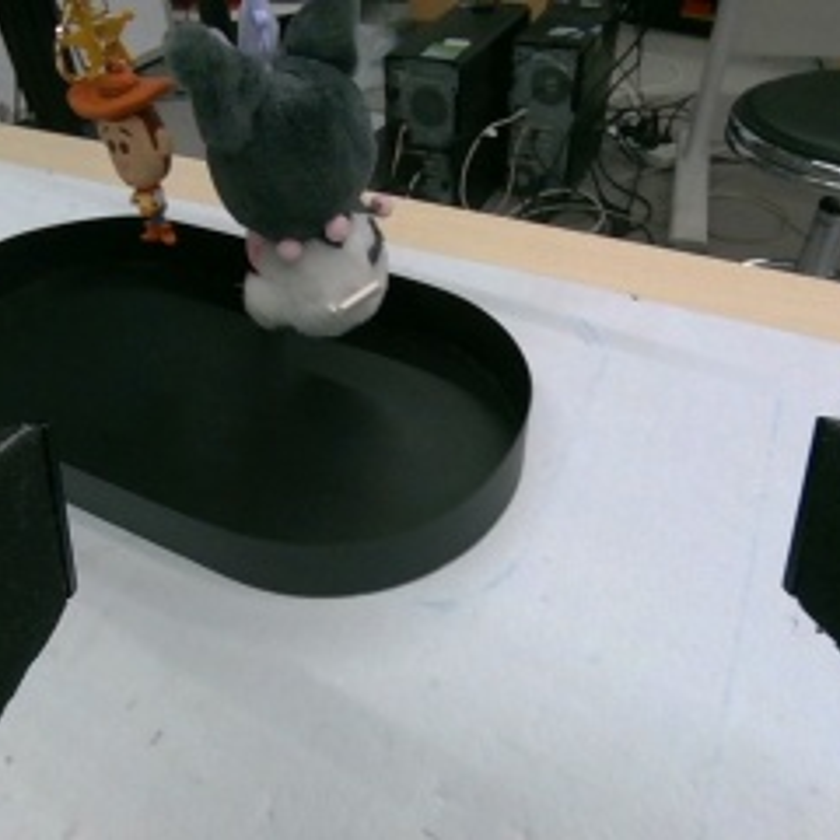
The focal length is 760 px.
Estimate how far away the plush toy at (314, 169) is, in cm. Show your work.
True size ≈ 6.0 cm
Opposite edges: (214, 183), (373, 161)
Size in the image = √((373 - 214)² + (183 - 161)²) = 161 px
Depth = focal length · true size / size in the image = 760 · 6.0 / 161 = 28.3 cm
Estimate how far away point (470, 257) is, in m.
0.438
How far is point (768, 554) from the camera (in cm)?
25.9
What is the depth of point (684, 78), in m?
2.111
